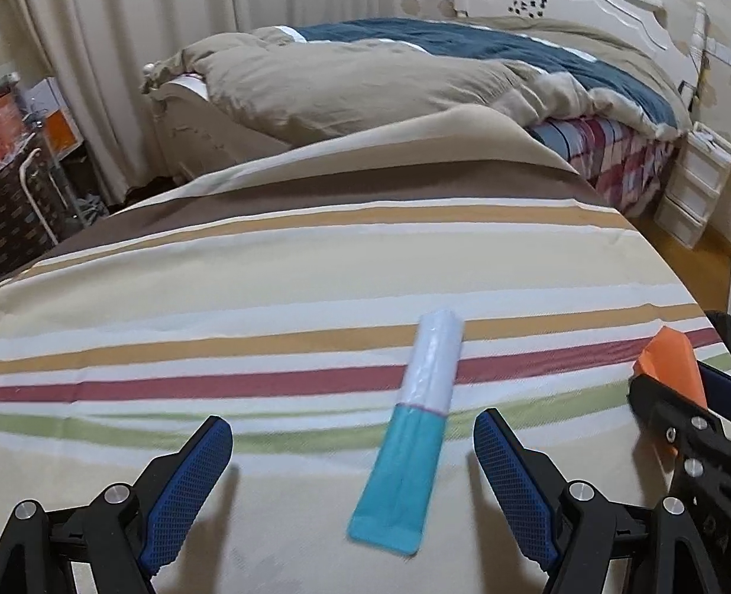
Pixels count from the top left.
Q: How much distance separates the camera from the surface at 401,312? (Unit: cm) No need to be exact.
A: It's 16 cm away.
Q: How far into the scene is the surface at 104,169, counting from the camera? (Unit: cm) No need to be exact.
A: About 130 cm.
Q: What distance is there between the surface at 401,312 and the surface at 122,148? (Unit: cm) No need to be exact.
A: approx 180 cm
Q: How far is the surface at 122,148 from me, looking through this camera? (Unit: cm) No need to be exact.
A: 133 cm or so.
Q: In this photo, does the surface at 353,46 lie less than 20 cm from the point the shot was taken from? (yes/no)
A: no
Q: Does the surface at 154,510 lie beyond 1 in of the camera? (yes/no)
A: yes
